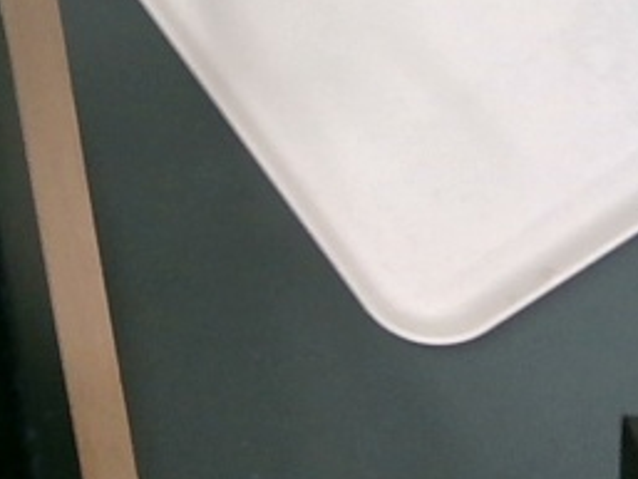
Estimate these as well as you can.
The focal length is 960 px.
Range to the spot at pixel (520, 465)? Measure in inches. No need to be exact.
Roughly 16 inches.
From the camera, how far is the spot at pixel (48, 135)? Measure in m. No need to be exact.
That's 0.22 metres.
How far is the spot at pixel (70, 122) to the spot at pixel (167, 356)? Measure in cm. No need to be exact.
That's roughly 21 centimetres.
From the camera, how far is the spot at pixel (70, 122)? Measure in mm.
About 232 millimetres from the camera.
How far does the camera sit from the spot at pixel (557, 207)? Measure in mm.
About 381 millimetres.
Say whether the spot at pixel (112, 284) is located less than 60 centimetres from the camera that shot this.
yep
